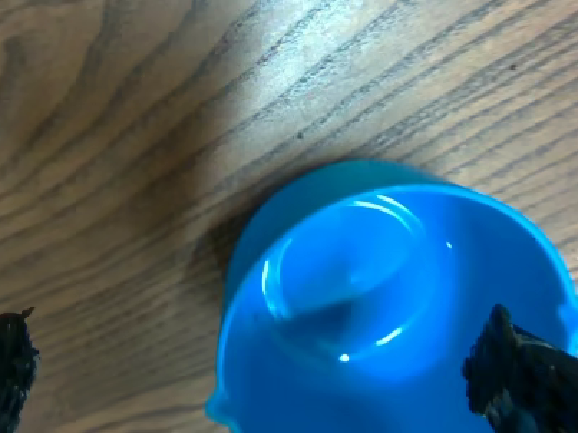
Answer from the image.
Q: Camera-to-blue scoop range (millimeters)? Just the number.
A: 154
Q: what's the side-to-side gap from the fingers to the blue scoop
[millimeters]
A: right by 41
